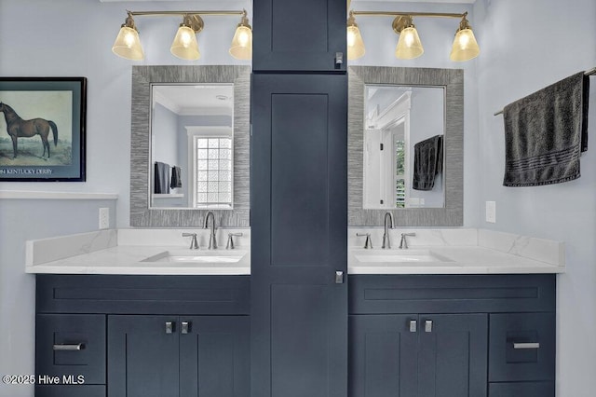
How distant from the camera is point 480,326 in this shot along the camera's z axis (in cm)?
147

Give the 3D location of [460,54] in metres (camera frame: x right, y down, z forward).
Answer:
(0.95, -0.84, 1.92)

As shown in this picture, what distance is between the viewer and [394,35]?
206 cm

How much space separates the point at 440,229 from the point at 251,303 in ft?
4.26

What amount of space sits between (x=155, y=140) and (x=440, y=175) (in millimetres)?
1796

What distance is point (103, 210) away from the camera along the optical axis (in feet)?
6.31

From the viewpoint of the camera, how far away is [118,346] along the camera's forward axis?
145 cm

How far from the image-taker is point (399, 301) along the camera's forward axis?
147 cm

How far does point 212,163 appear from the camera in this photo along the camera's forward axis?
2025 mm

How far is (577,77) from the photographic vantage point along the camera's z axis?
129cm

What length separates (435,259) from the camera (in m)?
1.83

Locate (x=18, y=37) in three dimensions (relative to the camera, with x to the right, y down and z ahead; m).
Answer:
(-1.72, -0.99, 2.01)

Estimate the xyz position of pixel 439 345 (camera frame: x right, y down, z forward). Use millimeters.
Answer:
(632, 657, 1464)

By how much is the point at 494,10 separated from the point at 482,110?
56 cm

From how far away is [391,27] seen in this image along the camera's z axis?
6.76 feet

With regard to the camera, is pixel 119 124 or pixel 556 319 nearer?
pixel 556 319

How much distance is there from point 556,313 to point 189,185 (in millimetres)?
2020

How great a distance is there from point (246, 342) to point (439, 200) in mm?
1412

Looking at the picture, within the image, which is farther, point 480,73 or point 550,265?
point 480,73

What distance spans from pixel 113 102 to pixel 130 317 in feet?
4.36

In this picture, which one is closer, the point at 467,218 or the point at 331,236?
the point at 331,236
